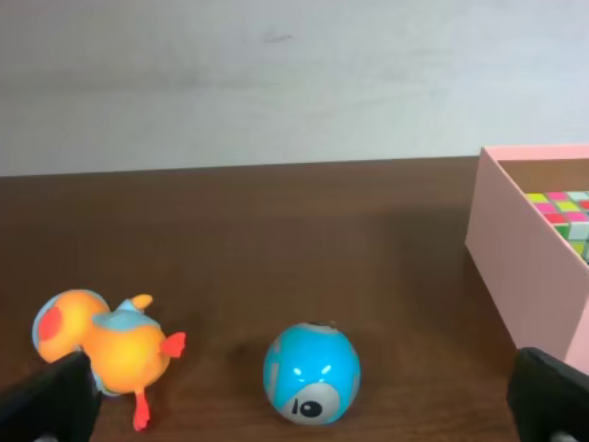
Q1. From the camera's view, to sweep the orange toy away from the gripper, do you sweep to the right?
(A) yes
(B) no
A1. B

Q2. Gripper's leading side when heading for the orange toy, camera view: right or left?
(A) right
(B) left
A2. B

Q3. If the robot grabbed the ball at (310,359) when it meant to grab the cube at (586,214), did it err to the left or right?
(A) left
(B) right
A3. A

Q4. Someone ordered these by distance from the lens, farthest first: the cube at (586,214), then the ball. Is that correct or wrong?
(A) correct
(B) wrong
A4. A

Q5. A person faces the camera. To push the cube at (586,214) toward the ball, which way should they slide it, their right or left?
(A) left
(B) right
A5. B

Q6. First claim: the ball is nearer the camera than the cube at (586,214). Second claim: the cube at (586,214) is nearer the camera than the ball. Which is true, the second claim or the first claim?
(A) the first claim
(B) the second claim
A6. A

